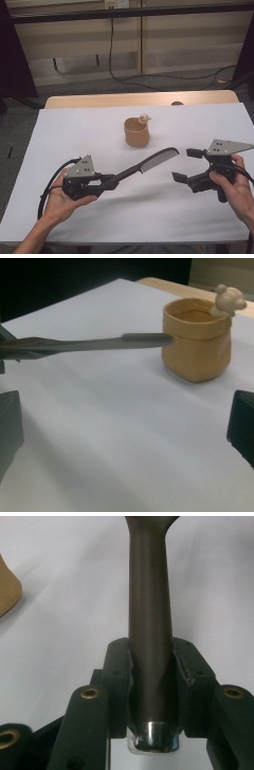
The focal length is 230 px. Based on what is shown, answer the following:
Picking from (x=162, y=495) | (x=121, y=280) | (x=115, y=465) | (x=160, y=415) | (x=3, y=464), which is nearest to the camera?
(x=3, y=464)

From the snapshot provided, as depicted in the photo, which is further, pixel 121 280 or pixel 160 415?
pixel 121 280

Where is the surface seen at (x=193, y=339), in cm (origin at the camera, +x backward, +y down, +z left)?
(-25.7, -5.0, -7.1)

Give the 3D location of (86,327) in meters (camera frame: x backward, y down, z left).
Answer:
(-0.438, -0.111, 0.079)

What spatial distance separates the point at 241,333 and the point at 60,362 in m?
0.28

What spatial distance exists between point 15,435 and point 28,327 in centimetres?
44.5

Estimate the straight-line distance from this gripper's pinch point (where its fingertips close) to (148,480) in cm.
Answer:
12.2

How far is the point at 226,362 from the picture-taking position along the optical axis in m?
0.29

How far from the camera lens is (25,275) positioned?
0.69 meters

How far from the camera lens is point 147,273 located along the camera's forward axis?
3.862 ft

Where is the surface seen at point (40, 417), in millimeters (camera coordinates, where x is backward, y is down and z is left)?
(-271, 39, 105)

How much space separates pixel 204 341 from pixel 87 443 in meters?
0.17

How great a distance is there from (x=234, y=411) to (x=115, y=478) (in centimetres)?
14.5

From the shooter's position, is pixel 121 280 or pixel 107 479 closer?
pixel 107 479

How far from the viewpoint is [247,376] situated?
11.60 inches

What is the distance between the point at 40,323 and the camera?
0.47 metres

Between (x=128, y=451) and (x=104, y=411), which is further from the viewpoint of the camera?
(x=104, y=411)

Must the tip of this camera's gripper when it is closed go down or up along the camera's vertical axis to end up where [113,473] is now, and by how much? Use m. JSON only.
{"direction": "down", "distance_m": 0.075}

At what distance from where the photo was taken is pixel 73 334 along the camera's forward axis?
41.9cm

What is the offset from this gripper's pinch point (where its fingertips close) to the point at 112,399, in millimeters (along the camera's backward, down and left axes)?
(-171, 11, 16)

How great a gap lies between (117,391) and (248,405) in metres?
0.21

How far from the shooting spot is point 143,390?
11.44 inches

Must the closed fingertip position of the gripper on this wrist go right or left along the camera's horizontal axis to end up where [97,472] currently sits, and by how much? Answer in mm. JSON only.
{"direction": "left", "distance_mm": 25}

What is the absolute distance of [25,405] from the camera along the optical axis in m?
0.29

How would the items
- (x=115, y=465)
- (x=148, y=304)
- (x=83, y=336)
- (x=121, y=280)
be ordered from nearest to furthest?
(x=115, y=465), (x=83, y=336), (x=148, y=304), (x=121, y=280)

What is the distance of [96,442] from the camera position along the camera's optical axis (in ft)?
0.78

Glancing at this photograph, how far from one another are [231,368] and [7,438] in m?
0.29
